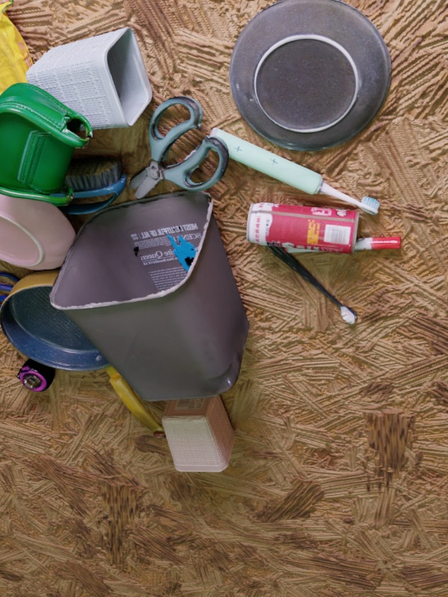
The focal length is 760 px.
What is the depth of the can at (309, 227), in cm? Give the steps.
Edges: (246, 224), (356, 233)
Actual span ≈ 13.7 cm
Span in pixels = √((356 − 246)² + (233 − 224)²) = 110 px
Distance = focal length × actual span ÷ span in pixels = 760 × 13.7 ÷ 110 = 94.7 cm
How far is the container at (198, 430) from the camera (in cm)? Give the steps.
Edges: (198, 398), (198, 472)
Actual span ≈ 11.8 cm
Span in pixels = 472 − 398 = 74 px
Distance = focal length × actual span ÷ span in pixels = 760 × 11.8 ÷ 74 = 121.2 cm
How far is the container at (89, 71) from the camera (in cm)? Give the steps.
Edges: (27, 80), (139, 49)
Actual span ≈ 13.5 cm
Span in pixels = √((139 − 27)² + (80 − 49)²) = 116 px
Distance = focal length × actual span ÷ span in pixels = 760 × 13.5 ÷ 116 = 88.4 cm
